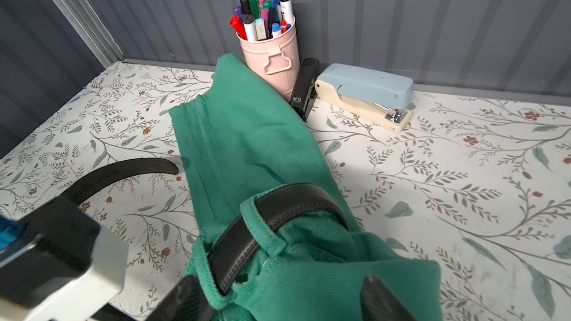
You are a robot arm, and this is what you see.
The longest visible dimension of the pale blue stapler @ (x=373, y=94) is 13.6 centimeters.
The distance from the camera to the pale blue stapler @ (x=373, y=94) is 34.7 centimeters.
